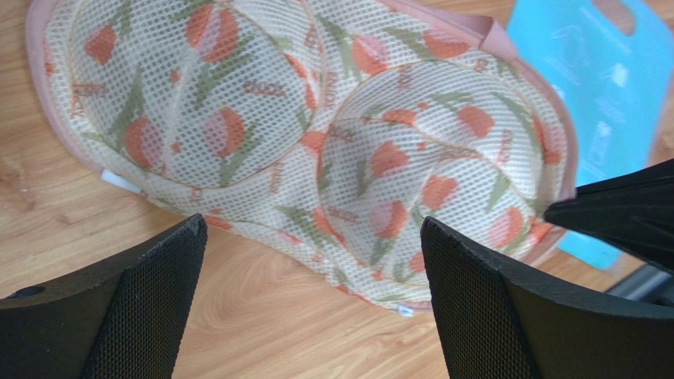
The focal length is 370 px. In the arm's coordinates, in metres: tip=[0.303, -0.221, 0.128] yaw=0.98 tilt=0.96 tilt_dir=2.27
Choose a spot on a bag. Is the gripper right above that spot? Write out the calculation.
Bag: at (315, 110)
Spot straight below the gripper: (262, 211)
Gap right in the image ~ 0.027 m
Gap up in the image ~ 0.062 m
Image right, in the arm's axes = (cos(yaw), sin(yaw)) = (cos(0.98), sin(0.98)) = (0.557, 0.830)
Image up, in the arm's axes = (-sin(yaw), cos(yaw)) = (-0.830, 0.557)
Move = gap right * image right + gap up * image up = 0.027 * (0.557, 0.830) + 0.062 * (-0.830, 0.557) = (-0.036, 0.057) m
Target = tip + move = (0.303, -0.221) + (-0.036, 0.057) = (0.267, -0.164) m
Length of the move = sqrt((-0.036)**2 + 0.057**2) = 0.067 m
Lined up (within 0.02 m)? 0.067 >= 0.02, so no
